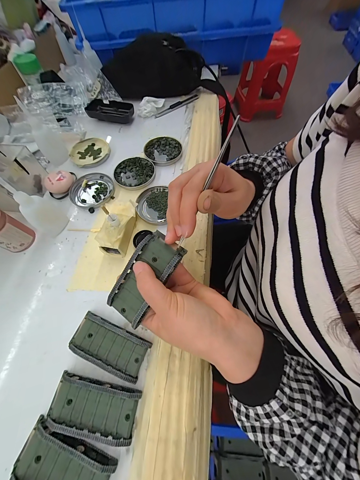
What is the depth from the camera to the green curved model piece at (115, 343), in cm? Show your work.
Edges: (76, 330), (141, 363)
True size across the view ≈ 9.0 cm
Size in pixels = √((141 - 76)² + (363 - 330)²) = 73 px
Focal length ≈ 180 px
Depth = focal length × true size / size in pixels = 180 × 9.0 / 73 = 22.2 cm
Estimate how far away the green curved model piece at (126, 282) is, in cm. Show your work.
Edges: (184, 248), (132, 327)
True size across the view ≈ 10.1 cm
Size in pixels = √((184 - 132)² + (327 - 248)²) = 95 px
Depth = focal length × true size / size in pixels = 180 × 10.1 / 95 = 19.1 cm
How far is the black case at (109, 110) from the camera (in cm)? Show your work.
Edges: (84, 107), (133, 115)
True size across the view ≈ 11.8 cm
Size in pixels = √((133 - 84)² + (115 - 107)²) = 50 px
Depth = focal length × true size / size in pixels = 180 × 11.8 / 50 = 42.5 cm
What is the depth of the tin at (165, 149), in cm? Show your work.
Edges: (143, 151), (182, 151)
True size across the view ≈ 8.0 cm
Size in pixels = 182 - 143 = 39 px
Depth = focal length × true size / size in pixels = 180 × 8.0 / 39 = 36.9 cm
